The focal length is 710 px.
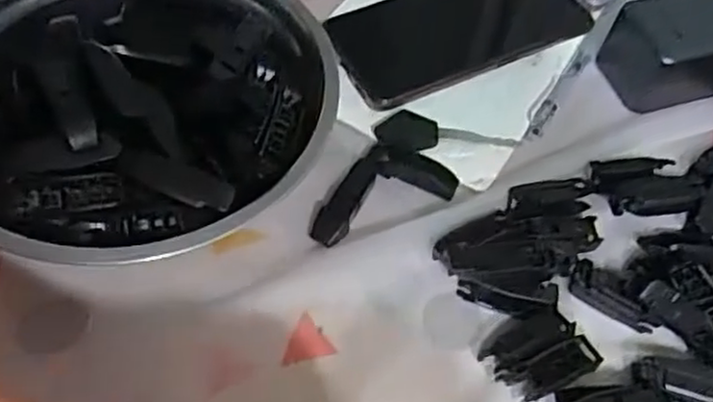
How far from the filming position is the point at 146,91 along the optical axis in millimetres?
347

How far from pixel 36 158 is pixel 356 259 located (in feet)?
0.532

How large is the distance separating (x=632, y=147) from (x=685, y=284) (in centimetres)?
9.8

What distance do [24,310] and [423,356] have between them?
0.192 m

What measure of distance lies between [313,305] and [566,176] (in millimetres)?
163

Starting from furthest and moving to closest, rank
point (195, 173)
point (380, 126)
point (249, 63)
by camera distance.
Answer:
point (380, 126), point (249, 63), point (195, 173)

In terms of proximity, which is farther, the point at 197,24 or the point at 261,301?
the point at 197,24

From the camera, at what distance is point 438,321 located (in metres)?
0.359

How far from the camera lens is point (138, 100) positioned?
0.343 meters

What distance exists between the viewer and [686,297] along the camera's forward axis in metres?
0.355

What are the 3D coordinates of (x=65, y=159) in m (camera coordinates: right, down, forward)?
(-0.136, -0.020, 0.331)

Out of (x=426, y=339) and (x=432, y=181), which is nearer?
(x=426, y=339)

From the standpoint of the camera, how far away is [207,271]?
0.357 m

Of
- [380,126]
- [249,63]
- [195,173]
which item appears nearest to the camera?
[195,173]

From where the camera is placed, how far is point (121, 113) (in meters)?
0.337

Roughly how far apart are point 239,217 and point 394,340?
100 millimetres

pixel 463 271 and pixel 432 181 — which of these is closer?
pixel 463 271

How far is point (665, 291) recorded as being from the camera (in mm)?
343

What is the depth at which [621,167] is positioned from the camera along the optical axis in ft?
1.320

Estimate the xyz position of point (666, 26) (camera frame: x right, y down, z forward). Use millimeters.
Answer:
(189, -106, 432)

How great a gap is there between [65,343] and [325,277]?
5.00 inches

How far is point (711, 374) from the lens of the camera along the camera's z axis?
0.341 m

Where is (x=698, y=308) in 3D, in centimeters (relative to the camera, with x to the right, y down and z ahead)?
(17.1, 5.4, 35.6)
